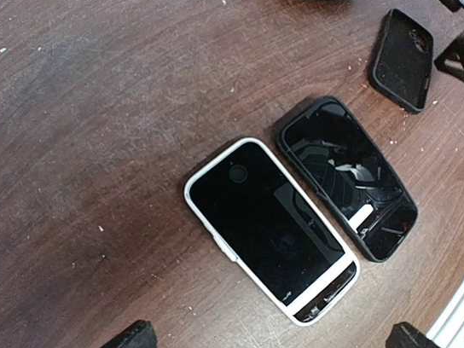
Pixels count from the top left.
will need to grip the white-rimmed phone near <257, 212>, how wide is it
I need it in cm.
7.6
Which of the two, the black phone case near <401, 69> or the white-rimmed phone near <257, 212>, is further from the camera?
black phone case
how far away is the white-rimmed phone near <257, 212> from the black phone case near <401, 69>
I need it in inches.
9.5
